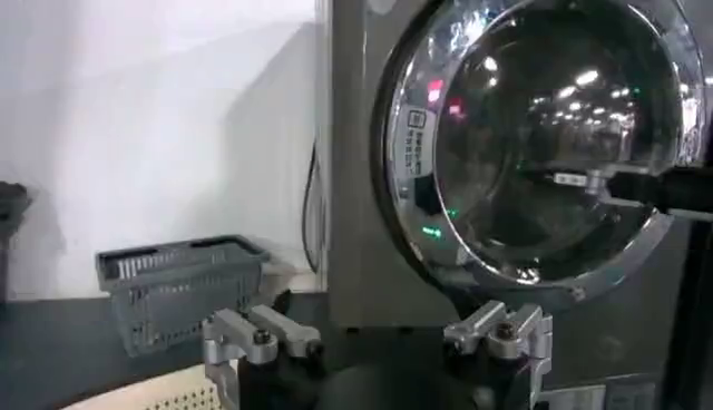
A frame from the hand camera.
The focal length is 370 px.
Need depth of pixel (515, 218) from the camera. Report lengths in m. A rough figure will do.
0.58m.

is pixel (335, 181) behind pixel (171, 175) depth-wise
(yes/no)
No.

Quick one: depth of pixel (139, 339), in m? A rough figure will do.
0.83m.

Is pixel (173, 233) at a shallower depth than pixel (443, 295)? (yes/no)
No.

What's the straight distance from pixel (173, 233) over to pixel (139, 339), in m? A rough figure will do.
0.40m.

